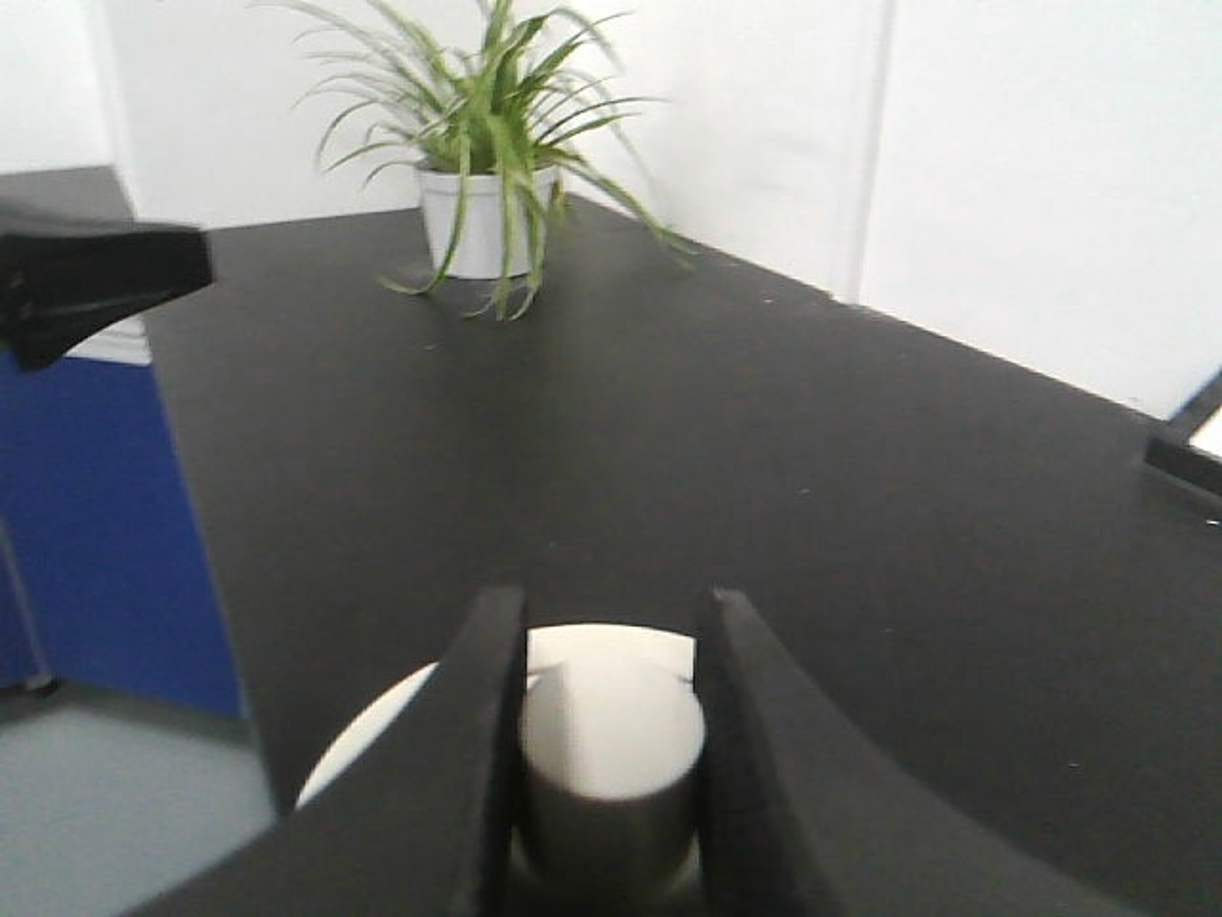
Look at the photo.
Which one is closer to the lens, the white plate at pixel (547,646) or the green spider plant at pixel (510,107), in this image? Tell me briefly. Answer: The white plate is the nearer one.
